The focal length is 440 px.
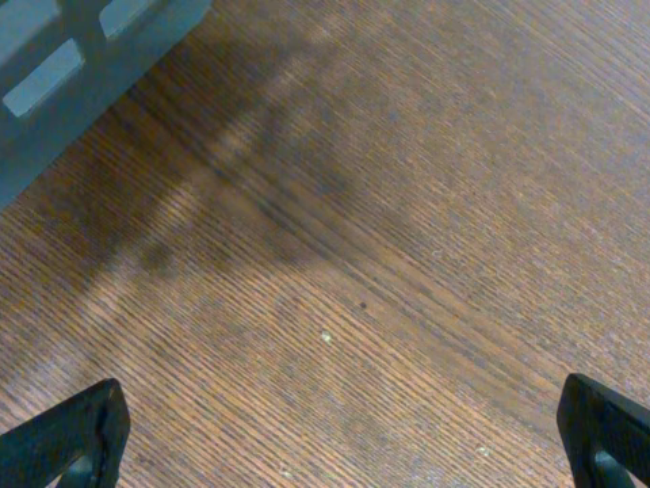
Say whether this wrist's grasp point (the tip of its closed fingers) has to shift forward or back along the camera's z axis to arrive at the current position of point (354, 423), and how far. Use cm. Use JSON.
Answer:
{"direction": "forward", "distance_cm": 7.1}

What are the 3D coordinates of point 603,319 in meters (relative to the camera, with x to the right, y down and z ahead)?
(0.126, 0.034, 0.191)

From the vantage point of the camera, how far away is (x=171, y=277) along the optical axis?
0.17 metres

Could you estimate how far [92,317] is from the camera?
16.6cm

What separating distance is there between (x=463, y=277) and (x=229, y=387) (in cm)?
10.6

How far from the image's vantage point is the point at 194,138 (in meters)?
0.19

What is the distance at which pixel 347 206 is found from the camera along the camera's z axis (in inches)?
7.53

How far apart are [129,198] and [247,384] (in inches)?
3.44

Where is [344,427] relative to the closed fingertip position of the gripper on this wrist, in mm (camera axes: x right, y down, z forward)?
(4, 35, 71)

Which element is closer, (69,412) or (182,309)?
(69,412)

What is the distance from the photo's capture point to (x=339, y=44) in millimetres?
215

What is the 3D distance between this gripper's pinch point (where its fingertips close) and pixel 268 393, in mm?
78

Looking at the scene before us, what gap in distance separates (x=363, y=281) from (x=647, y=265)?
140mm

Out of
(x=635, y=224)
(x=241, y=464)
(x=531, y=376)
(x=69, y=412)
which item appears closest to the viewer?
(x=69, y=412)

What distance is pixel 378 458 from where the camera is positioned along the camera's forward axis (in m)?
0.16

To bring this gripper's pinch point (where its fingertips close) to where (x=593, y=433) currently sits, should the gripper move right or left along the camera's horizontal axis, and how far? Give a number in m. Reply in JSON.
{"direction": "right", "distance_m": 0.046}

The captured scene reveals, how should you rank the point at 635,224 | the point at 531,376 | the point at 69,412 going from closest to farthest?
the point at 69,412 → the point at 531,376 → the point at 635,224

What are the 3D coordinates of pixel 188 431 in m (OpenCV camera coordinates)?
(-0.049, 0.067, 0.159)

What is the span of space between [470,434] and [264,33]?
0.20m

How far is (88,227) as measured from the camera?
0.575 ft

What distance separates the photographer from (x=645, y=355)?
0.19 m

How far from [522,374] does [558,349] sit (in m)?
0.02

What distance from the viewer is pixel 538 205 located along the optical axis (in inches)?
8.02

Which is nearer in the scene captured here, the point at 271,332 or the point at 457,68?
the point at 271,332

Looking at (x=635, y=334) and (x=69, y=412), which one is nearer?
(x=69, y=412)

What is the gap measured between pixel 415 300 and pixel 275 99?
0.358 feet

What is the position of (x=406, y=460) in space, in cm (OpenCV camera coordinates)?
(3.1, 8.2, 16.5)
